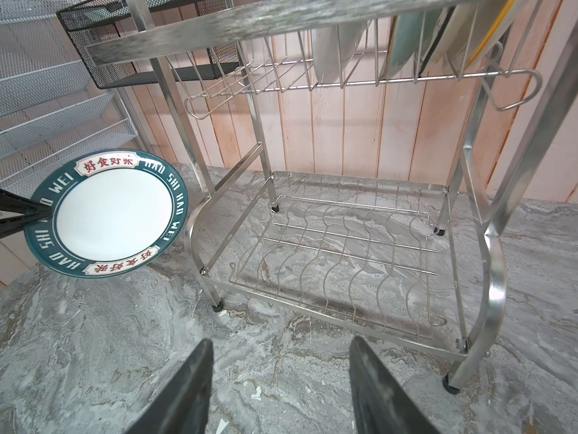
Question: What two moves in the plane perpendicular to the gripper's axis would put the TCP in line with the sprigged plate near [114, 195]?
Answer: 255 millimeters to the left, then 53 millimeters down

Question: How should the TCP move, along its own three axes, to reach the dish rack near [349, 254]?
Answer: 112 millimeters to the right, then 162 millimeters down, then 288 millimeters forward

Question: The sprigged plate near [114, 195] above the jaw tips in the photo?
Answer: yes

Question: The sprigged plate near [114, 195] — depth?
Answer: approximately 364 millimeters

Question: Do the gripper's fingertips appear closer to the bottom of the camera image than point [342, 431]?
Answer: no

